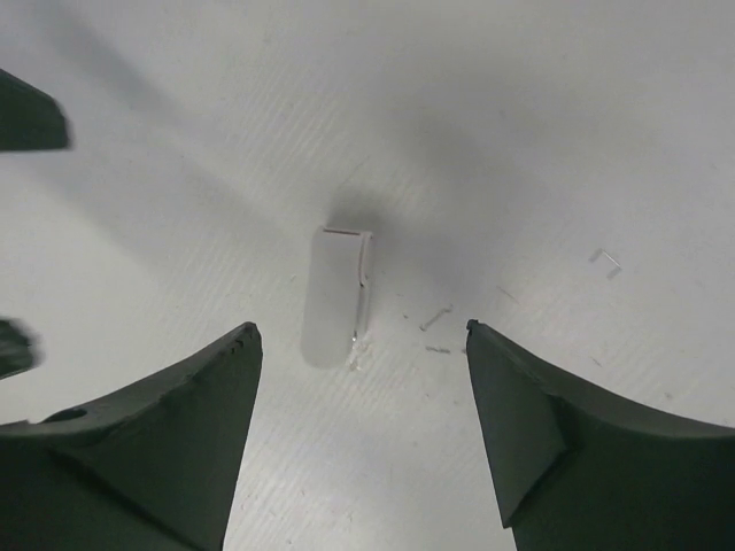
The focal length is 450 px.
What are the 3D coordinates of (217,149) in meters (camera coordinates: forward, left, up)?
(0.232, 0.079, 0.067)

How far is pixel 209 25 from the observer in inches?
8.70

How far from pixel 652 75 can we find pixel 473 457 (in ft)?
0.670

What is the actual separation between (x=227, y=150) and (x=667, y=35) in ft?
0.689

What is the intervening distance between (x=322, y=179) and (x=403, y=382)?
4.52 inches

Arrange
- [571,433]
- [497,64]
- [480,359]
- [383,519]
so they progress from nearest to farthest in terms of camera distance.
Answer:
[571,433] < [480,359] < [497,64] < [383,519]

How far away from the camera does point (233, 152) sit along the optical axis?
23.1 cm

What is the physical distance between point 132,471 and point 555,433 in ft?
0.236

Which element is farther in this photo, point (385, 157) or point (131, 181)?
point (131, 181)

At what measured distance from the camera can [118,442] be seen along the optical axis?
6.4 cm

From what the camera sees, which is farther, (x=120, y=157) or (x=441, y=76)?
(x=120, y=157)

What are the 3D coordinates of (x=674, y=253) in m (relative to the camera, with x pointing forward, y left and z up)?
(0.207, -0.143, 0.012)

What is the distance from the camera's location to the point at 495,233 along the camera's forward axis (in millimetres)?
218

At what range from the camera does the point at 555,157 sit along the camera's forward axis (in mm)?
207

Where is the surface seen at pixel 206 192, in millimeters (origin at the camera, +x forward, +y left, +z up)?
(237, 87, 46)

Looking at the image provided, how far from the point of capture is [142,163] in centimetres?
24.0

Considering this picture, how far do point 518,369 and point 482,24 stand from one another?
6.71 inches

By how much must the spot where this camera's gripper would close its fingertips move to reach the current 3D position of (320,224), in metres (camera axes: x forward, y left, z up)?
(0.081, 0.023, 0.046)

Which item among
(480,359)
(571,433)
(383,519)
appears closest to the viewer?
(571,433)

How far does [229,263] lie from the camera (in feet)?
0.795

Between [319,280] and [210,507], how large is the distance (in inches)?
5.54

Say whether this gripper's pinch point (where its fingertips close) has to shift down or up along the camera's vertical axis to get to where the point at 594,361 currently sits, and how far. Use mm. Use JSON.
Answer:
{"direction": "down", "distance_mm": 23}

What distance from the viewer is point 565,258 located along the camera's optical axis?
0.215 meters

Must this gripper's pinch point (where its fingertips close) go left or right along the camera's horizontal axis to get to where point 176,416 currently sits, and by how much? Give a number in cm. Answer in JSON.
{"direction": "left", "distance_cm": 3.5}

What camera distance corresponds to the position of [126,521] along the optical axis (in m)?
0.070

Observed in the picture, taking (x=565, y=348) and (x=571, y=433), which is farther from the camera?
(x=565, y=348)

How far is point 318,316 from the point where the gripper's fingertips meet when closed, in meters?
0.087
